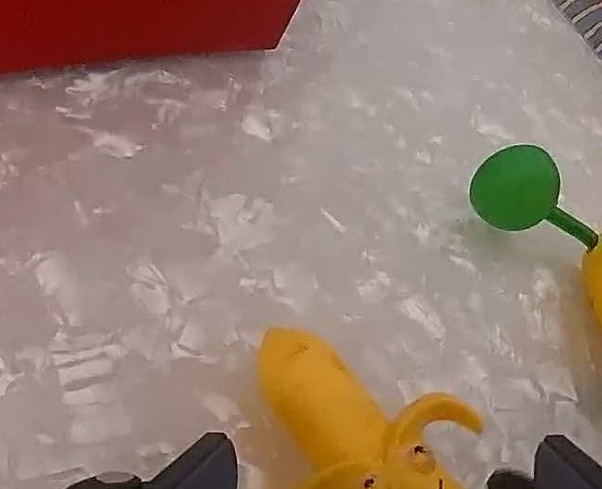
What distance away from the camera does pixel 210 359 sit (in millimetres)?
185

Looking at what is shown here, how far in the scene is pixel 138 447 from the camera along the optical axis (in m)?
0.163

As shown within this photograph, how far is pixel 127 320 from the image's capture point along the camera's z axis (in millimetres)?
182

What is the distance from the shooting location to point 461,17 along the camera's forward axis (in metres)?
0.354

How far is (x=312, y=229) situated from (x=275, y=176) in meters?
0.023

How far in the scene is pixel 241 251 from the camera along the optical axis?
210mm

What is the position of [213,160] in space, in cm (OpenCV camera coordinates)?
(-2.9, -2.8, 22.6)

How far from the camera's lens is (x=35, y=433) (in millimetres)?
155

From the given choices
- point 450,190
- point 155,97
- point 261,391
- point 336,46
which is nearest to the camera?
point 261,391

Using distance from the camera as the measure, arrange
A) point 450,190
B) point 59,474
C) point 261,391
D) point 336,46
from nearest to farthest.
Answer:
point 59,474
point 261,391
point 450,190
point 336,46

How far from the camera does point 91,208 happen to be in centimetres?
19.7

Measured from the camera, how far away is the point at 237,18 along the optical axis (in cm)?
24.0

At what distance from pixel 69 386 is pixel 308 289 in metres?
0.079

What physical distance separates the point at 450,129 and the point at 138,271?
0.156m

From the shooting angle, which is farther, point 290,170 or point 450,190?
point 450,190

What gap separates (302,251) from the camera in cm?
21.9

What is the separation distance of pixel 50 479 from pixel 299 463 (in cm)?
6.5

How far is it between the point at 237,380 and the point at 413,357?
0.192 ft

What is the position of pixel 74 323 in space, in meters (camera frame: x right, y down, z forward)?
(-0.060, 0.020, 0.175)

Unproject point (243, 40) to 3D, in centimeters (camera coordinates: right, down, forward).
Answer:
(-2.3, -7.6, 25.2)

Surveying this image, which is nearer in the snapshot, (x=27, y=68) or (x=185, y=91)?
(x=27, y=68)

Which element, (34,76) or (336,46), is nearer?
(34,76)
